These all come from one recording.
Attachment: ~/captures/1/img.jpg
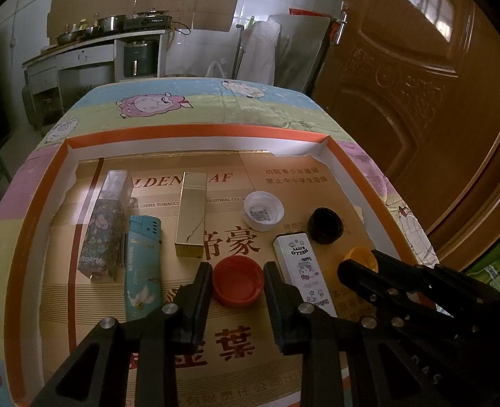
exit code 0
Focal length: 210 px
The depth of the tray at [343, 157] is 0.221 m.
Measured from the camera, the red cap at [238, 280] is 0.124 m away.
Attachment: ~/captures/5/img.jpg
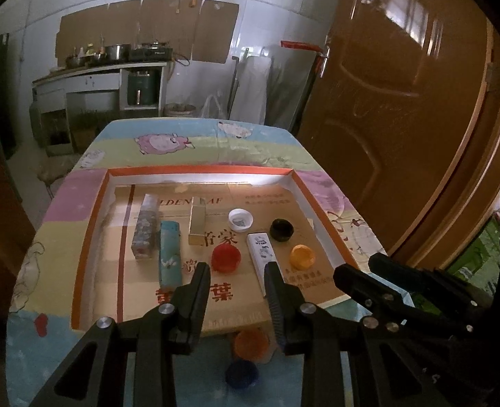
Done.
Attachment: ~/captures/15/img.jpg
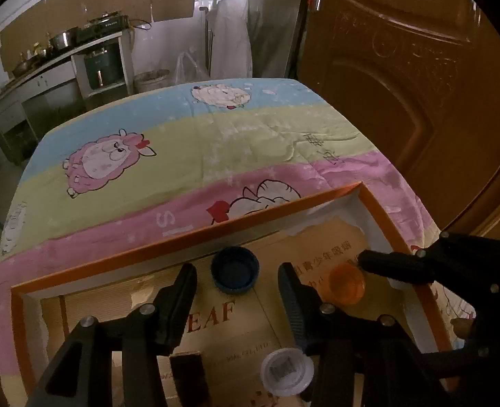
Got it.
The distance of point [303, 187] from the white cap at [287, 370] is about 0.153 m.
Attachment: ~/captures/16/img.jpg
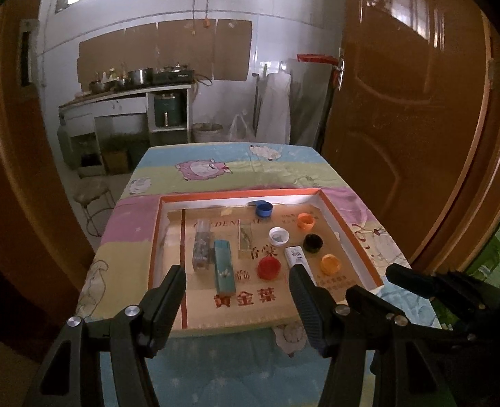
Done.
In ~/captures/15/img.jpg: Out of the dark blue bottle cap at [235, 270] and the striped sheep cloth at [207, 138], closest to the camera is the dark blue bottle cap.
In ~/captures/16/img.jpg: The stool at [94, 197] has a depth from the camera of 0.976 m.
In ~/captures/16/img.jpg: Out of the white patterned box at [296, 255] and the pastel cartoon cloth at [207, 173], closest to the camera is the white patterned box.
